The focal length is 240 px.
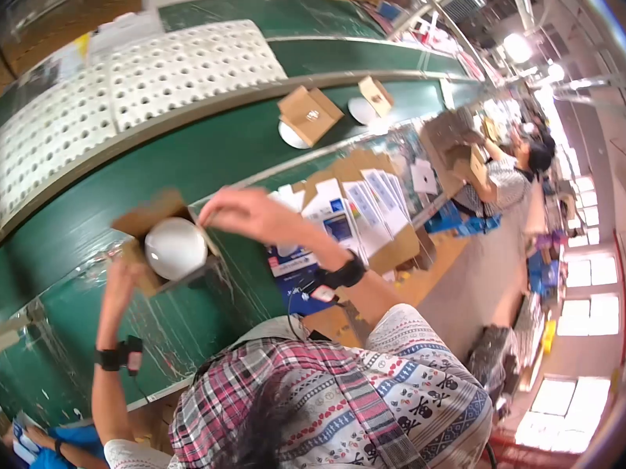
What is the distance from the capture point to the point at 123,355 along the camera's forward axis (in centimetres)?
25.5

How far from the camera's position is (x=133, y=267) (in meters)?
0.298

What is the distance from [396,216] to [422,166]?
0.412 meters

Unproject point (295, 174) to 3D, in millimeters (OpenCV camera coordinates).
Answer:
(-47, -168, 658)

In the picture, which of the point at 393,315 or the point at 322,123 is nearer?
the point at 393,315

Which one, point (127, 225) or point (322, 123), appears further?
point (322, 123)

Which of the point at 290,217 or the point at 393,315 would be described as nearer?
the point at 290,217

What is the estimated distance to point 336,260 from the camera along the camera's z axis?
319 millimetres

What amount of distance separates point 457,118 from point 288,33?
813 mm

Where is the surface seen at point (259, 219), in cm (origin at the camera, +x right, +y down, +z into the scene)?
(-6.1, -1.7, 27.5)

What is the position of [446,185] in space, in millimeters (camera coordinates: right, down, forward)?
(649, -229, 1025)

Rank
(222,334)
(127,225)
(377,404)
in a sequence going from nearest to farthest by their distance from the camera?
(377,404), (127,225), (222,334)

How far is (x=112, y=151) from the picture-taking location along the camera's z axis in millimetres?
405

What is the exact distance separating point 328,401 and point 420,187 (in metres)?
0.937

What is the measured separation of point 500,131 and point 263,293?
236.2 cm

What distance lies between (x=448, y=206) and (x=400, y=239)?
3.366 ft

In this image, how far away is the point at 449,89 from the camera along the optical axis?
1.160m

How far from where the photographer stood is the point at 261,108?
0.621 metres

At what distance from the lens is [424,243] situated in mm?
1447

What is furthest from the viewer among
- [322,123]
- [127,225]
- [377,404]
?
[322,123]

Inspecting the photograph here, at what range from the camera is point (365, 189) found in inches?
26.12

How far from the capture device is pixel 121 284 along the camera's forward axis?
260 mm

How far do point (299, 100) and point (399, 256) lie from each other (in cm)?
53.4
